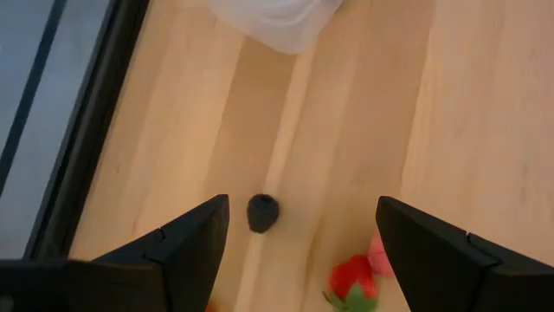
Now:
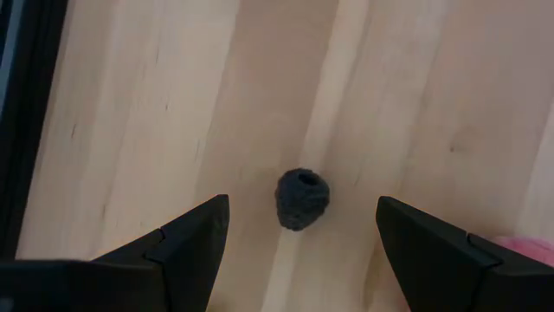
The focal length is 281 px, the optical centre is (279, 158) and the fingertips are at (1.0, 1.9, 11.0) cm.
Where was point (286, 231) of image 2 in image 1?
[254, 234]
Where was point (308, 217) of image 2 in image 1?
[267, 225]
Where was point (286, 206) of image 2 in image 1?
[253, 217]
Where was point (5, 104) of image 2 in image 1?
[79, 153]
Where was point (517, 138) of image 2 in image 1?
[389, 174]
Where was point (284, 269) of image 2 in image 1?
[253, 260]
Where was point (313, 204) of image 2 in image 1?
[271, 216]
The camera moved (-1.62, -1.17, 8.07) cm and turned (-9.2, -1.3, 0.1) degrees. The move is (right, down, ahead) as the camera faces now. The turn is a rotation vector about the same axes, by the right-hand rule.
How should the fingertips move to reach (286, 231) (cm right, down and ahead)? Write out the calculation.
In image 1: (254, 234)
Lens distortion: small
With the camera's turn undone = (254, 234) rotated by (9.2, 1.3, -0.1) degrees = (261, 187)
Disparity in y = 187 − 231 = -44 px
Pixels from centre = 187 − 158 = 29 px
Depth = (focal length × move down − pixels from centre × move ahead) / disparity = (281 × (-1.17) − 29 × 8.07) / (-44) = (-328.77 − 234.03) / (-44) = -562.8 / (-44) = 12.8 cm
Right of the camera = (x − centre x) × depth / focal length = (286 − 279) × 12.8 / 281 = 0.3 cm
Down from the camera = (y − centre y) × depth / focal length = (231 − 158) × 12.8 / 281 = 3.3 cm
Offset = (right, down, depth) − fingertips = (0.3, 3.3, 12.8) − (1.0, 1.9, 11.0) = (-0.7, 1.4, 1.8) cm
Between the fingers? no
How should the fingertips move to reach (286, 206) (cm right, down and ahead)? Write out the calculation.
In image 1: (253, 217)
Lens distortion: small
With the camera's turn undone = (253, 217) rotated by (9.2, 1.3, -0.1) degrees = (260, 171)
Disparity in y = 171 − 206 = -35 px
Pixels from centre = 171 − 158 = 13 px
Depth = (focal length × move down − pixels from centre × move ahead) / disparity = (281 × (-1.17) − 13 × 8.07) / (-35) = (-328.77 − 104.91) / (-35) = -433.68 / (-35) = 12.4 cm
Right of the camera = (x − centre x) × depth / focal length = (286 − 279) × 12.4 / 281 = 0.3 cm
Down from the camera = (y − centre y) × depth / focal length = (206 − 158) × 12.4 / 281 = 2.1 cm
Offset = (right, down, depth) − fingertips = (0.3, 2.1, 12.4) − (1.0, 1.9, 11.0) = (-0.7, 0.2, 1.4) cm
Between the fingers? maybe
